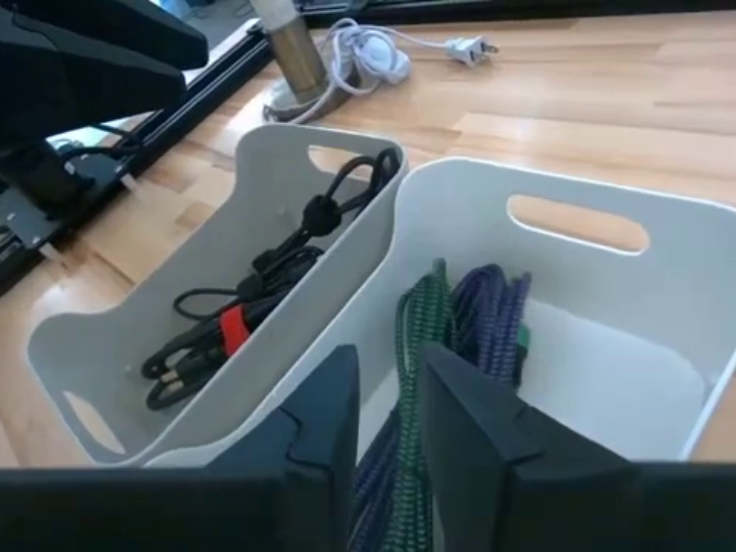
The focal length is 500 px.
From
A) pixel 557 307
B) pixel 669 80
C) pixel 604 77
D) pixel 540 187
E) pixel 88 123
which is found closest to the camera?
pixel 88 123

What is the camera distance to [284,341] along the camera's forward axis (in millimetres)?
204

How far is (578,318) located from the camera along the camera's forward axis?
0.237 m

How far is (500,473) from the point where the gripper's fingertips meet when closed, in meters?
0.045

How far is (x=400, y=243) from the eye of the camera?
0.231 meters

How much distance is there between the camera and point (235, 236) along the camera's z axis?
1.069 ft

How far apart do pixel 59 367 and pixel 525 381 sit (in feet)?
0.766

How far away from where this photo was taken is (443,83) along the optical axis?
42.8cm

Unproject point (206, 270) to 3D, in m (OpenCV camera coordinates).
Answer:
(-0.105, -0.003, 0.317)

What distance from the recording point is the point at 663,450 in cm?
19.0

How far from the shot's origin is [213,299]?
0.324 metres

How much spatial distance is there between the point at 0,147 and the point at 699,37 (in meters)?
0.411

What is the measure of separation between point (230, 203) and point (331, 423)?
27.1 cm

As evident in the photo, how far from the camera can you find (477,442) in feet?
0.244

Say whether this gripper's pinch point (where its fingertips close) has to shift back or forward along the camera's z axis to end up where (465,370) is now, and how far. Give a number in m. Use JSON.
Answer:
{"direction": "back", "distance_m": 0.019}

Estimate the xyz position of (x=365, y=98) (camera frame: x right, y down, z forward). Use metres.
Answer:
(-0.003, -0.164, 0.461)

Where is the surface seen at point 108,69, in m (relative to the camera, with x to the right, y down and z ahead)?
(-0.081, -0.064, 0.151)

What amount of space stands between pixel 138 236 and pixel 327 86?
8.92 inches

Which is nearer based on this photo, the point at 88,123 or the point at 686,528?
the point at 686,528

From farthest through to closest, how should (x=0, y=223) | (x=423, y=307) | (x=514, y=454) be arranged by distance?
(x=0, y=223) > (x=423, y=307) > (x=514, y=454)

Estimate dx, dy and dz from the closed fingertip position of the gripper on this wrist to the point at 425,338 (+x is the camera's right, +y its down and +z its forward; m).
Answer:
(0.020, 0.008, 0.107)

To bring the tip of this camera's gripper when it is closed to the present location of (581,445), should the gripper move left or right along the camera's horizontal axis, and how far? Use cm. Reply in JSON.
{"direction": "right", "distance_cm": 2.3}

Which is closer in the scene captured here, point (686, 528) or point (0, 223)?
point (686, 528)

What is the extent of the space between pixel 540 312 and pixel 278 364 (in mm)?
129

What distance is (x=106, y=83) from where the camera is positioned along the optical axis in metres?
0.154

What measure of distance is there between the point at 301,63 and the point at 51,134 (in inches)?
13.17
